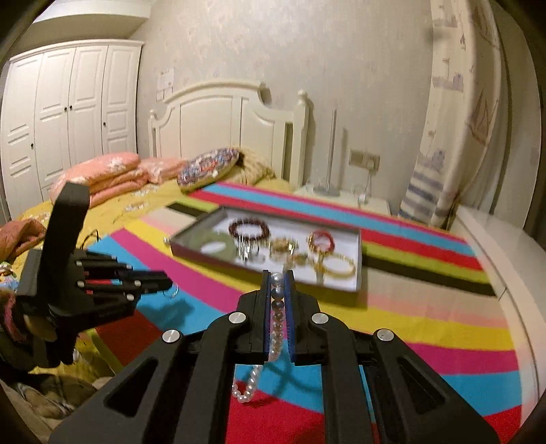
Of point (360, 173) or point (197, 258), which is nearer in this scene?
point (197, 258)

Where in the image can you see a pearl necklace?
[277, 307]

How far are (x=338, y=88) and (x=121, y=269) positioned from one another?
1259mm

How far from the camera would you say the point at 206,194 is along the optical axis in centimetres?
60.0

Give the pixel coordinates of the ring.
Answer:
(172,292)

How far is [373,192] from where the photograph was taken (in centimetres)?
112.5

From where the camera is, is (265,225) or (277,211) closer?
(265,225)

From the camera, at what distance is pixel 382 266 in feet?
1.062

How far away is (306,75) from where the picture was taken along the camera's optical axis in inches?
39.77

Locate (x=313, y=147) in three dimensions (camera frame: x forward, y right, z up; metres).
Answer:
(1.185, 0.235, 0.473)

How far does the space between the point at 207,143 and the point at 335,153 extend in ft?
3.101

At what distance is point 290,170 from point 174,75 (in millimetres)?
1446

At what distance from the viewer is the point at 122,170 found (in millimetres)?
1069

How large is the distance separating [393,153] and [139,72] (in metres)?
2.664

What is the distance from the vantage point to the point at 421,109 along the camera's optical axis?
31.68 inches

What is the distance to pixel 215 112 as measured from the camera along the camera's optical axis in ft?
4.342

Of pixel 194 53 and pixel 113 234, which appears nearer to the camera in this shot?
pixel 113 234

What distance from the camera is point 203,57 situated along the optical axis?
1218 millimetres

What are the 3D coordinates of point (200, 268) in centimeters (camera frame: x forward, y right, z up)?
(30.3, -11.2, -6.4)
